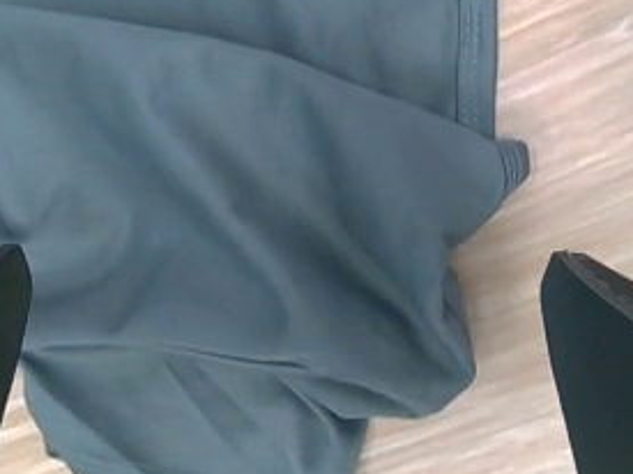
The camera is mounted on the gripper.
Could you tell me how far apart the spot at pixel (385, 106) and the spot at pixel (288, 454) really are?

5.2 inches

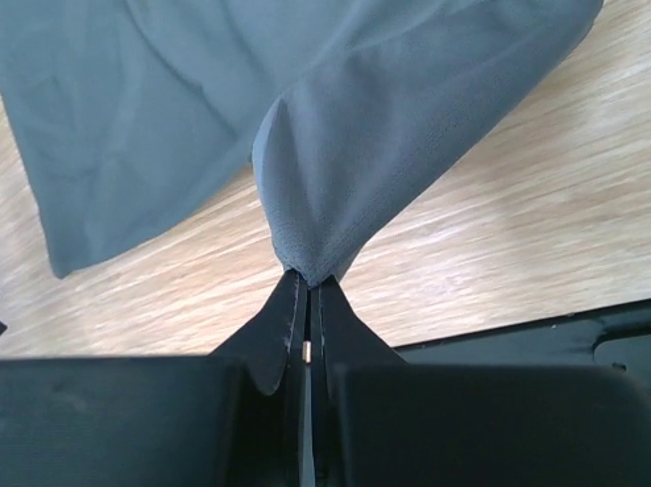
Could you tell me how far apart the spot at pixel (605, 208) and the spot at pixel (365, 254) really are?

5.4 inches

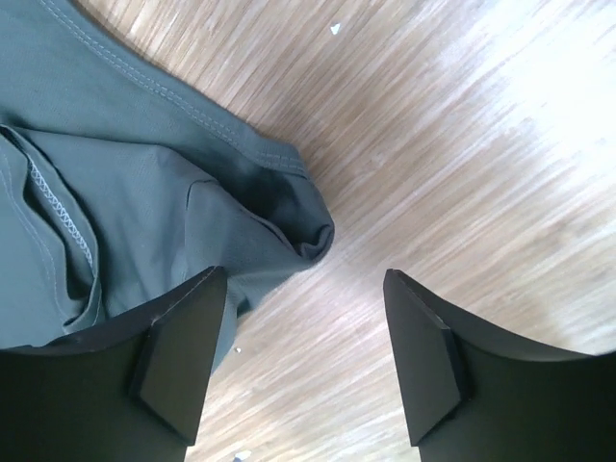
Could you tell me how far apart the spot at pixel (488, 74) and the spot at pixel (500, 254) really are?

3.1 inches

